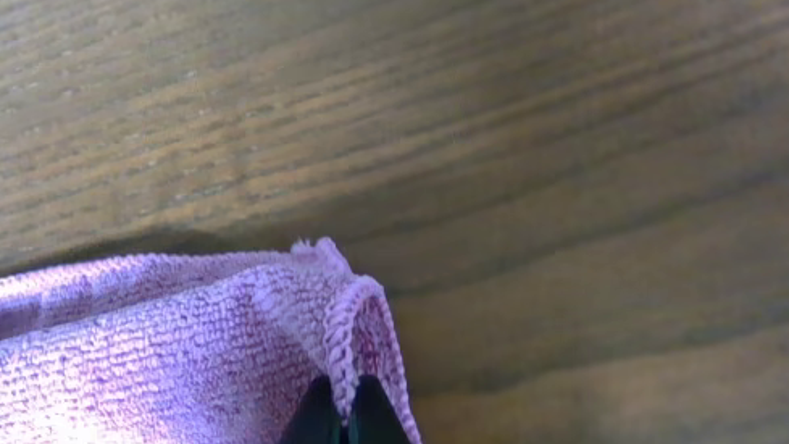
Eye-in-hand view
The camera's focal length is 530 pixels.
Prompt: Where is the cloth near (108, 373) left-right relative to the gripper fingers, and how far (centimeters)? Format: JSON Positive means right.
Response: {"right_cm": -5.5}

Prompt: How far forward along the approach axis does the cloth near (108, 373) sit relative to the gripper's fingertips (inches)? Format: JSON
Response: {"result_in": 1.0}

